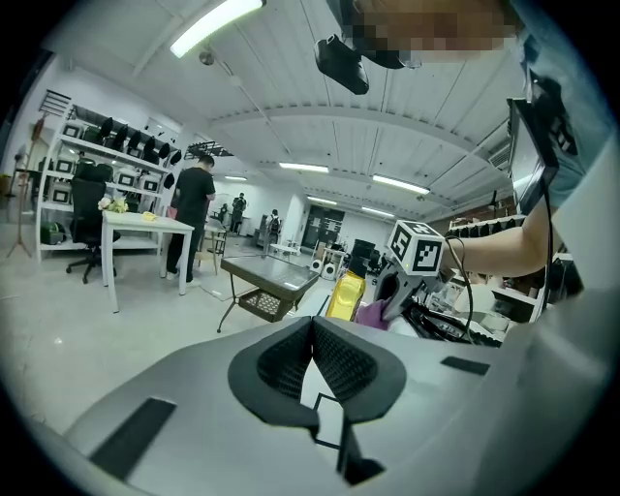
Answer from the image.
[request] is the person at 193,209 nearer to camera compared to pixel 240,306
Answer yes or no.
[reply] No
[request] How distant is pixel 318,222 from the person at 193,209? (Unit: feet) Roughly is fine. Digits only.
[reply] 15
[request] Find the distance between pixel 318,222 and the camera. (Unit: feet) Roughly is fine. Digits only.
[reply] 18
[request] Is it pixel 405,196 or pixel 365,251 that's farther from the camera?
[reply] pixel 405,196
